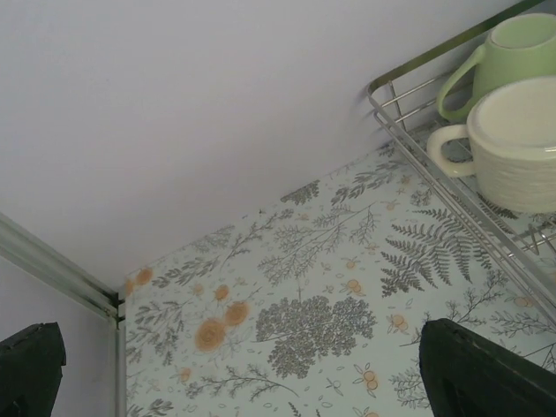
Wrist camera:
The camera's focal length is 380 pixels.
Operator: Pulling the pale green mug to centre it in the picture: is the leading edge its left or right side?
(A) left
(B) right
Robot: (A) left
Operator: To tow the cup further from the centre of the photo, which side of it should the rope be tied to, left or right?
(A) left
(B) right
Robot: (B) right
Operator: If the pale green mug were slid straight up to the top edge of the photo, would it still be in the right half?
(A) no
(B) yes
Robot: (B) yes
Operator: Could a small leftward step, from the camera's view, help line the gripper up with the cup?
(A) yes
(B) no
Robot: (B) no
